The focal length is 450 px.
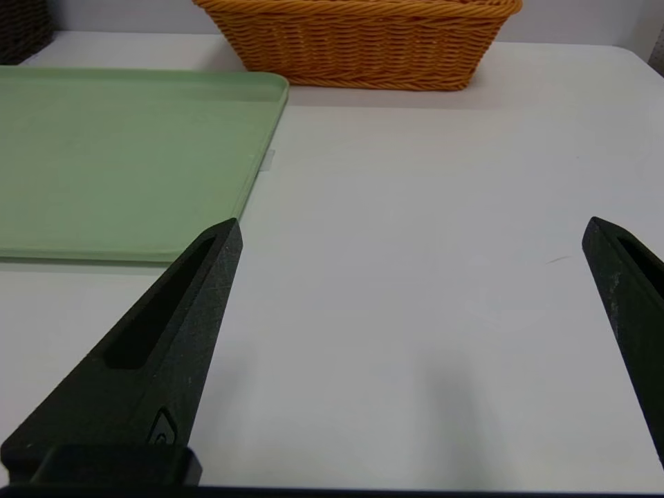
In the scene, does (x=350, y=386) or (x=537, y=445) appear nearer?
(x=537, y=445)

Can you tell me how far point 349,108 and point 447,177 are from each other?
5.45 inches

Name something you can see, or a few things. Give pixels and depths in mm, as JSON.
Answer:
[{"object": "tray", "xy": [84, 152], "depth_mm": 370}, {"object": "orange basket", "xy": [362, 49], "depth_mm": 414}]

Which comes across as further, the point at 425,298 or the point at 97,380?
the point at 425,298

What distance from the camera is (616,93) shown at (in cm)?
43.4

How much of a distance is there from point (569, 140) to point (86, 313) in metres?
0.37

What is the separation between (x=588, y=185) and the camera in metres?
0.32

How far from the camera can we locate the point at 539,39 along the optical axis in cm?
55.2

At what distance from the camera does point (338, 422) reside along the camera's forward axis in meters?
0.19

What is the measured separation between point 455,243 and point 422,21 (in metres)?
0.22

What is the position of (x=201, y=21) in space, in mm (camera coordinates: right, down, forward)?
(-165, -292, 590)

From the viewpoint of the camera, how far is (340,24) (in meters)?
0.39

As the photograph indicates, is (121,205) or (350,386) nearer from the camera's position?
(350,386)

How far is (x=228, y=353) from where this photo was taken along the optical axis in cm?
22.3

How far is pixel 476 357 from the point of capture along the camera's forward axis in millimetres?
213

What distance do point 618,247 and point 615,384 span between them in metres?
0.13

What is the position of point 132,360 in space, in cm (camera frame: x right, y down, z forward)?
(-3.5, 2.0, 8.2)

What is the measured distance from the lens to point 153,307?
0.295 feet
